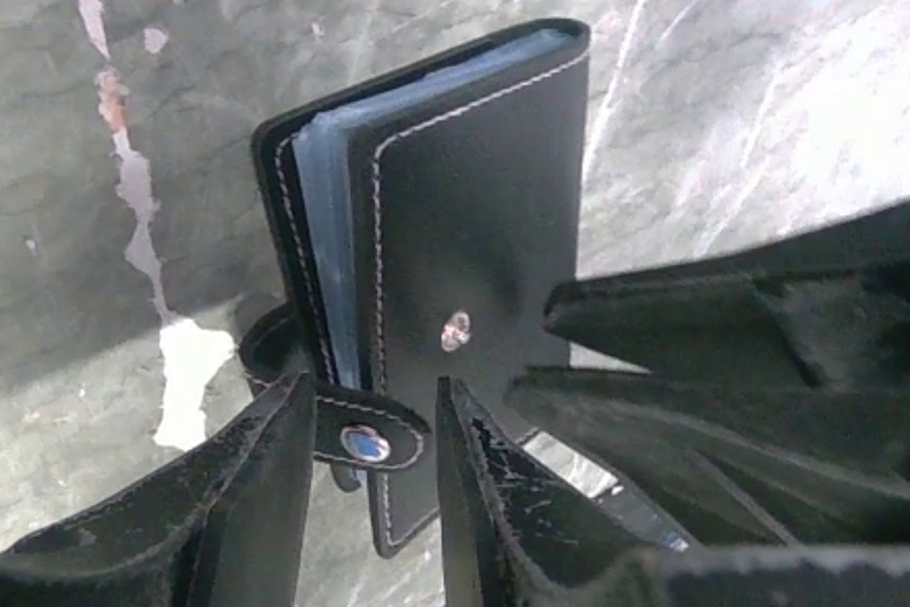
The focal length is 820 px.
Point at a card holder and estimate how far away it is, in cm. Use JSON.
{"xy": [419, 191], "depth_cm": 14.3}
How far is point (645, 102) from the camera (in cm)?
21.6
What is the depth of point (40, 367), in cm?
14.7
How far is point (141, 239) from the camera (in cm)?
14.8
